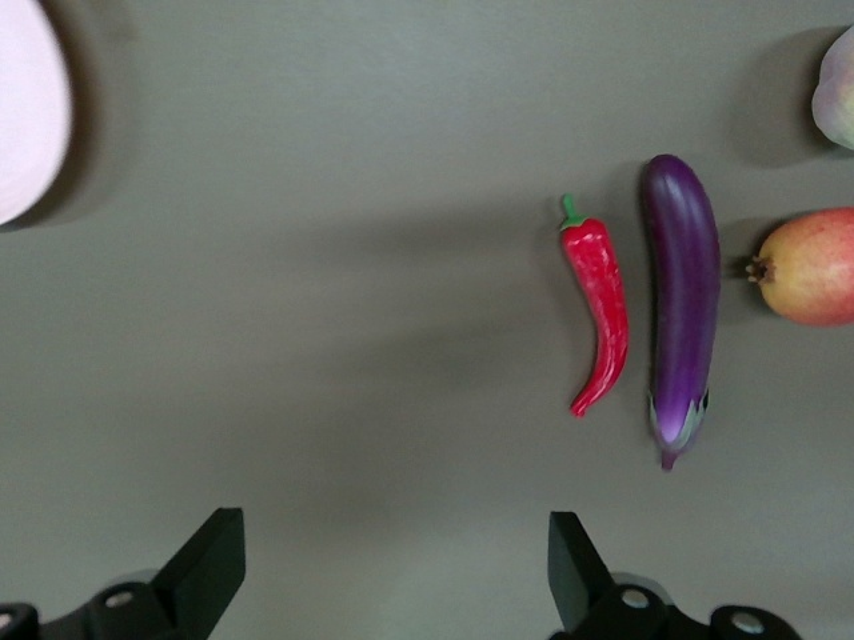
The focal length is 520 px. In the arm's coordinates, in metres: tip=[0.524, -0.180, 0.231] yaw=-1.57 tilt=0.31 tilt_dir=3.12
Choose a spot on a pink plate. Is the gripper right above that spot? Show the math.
Pink plate: at (34, 74)
Spot straight below the gripper: (417, 287)
Gap right in the picture ≈ -0.231 m
Gap up in the picture ≈ 0.148 m
Picture right, in the arm's axes = (cos(yaw), sin(yaw)) = (cos(-1.57), sin(-1.57)) = (0.001, -1.000)
Picture up, in the arm's axes = (-sin(yaw), cos(yaw)) = (1.000, 0.001)
Move = gap right × picture right + gap up × picture up = -0.231 × (0.001, -1.000) + 0.148 × (1.000, 0.001) = (0.148, 0.231) m
Target = tip + move = (0.524, -0.180) + (0.148, 0.231) = (0.672, 0.051) m
Length of the move = √(0.148² + 0.231²) = 0.274 m
Lined up (within 0.02 m)? 0.274 ≥ 0.02, so no
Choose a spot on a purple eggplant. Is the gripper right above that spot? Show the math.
Purple eggplant: at (677, 207)
Spot straight below the gripper: (417, 287)
Gap right in the picture ≈ 0.168 m
Gap up in the picture ≈ 0.061 m
Picture right, in the arm's axes = (cos(yaw), sin(yaw)) = (cos(-1.57), sin(-1.57)) = (0.001, -1.000)
Picture up, in the arm's axes = (-sin(yaw), cos(yaw)) = (1.000, 0.001)
Move = gap right × picture right + gap up × picture up = 0.168 × (0.001, -1.000) + 0.061 × (1.000, 0.001) = (0.061, -0.168) m
Target = tip + move = (0.524, -0.180) + (0.061, -0.168) = (0.585, -0.348) m
Length of the move = √(0.061² + (-0.168)²) = 0.179 m
Lined up (within 0.02 m)? 0.179 ≥ 0.02, so no
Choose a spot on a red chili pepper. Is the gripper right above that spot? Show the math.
Red chili pepper: at (585, 239)
Spot straight below the gripper: (417, 287)
Gap right in the picture ≈ 0.115 m
Gap up in the picture ≈ 0.038 m
Picture right, in the arm's axes = (cos(yaw), sin(yaw)) = (cos(-1.57), sin(-1.57)) = (0.001, -1.000)
Picture up, in the arm's axes = (-sin(yaw), cos(yaw)) = (1.000, 0.001)
Move = gap right × picture right + gap up × picture up = 0.115 × (0.001, -1.000) + 0.038 × (1.000, 0.001) = (0.038, -0.115) m
Target = tip + move = (0.524, -0.180) + (0.038, -0.115) = (0.562, -0.295) m
Length of the move = √(0.038² + (-0.115)²) = 0.121 m
Lined up (within 0.02 m)? 0.121 ≥ 0.02, so no
